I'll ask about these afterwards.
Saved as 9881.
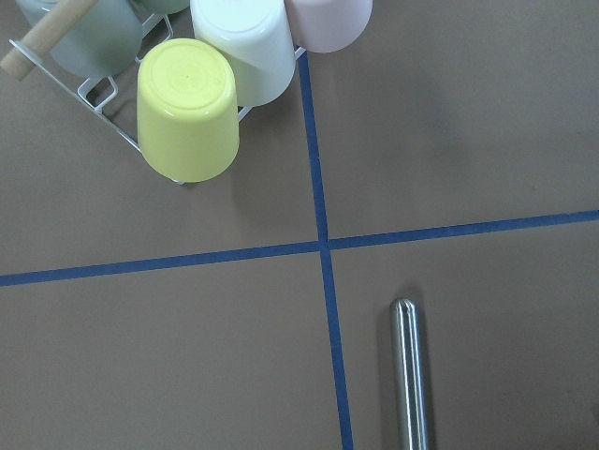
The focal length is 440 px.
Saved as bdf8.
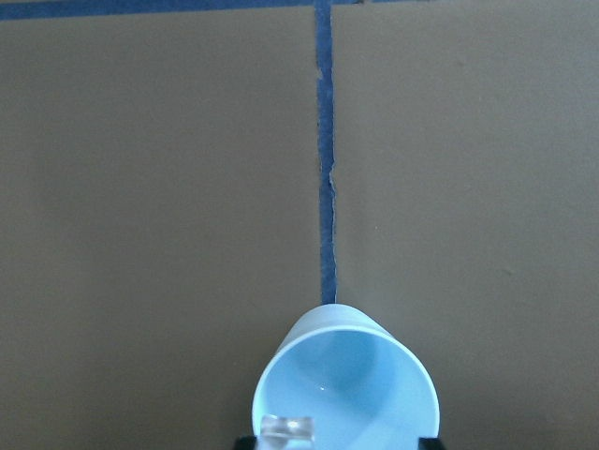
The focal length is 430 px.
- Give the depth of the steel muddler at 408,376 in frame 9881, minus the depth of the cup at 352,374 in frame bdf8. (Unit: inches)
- 5.1in
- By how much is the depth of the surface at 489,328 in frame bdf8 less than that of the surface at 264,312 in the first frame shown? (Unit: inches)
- 5.6in
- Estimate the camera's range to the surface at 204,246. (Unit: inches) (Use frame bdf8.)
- 10.2in
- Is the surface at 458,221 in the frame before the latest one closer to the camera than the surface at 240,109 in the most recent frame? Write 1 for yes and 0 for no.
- 0
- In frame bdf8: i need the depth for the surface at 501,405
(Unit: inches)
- 10.3in
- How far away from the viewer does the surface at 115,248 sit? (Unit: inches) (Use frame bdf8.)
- 10.3in
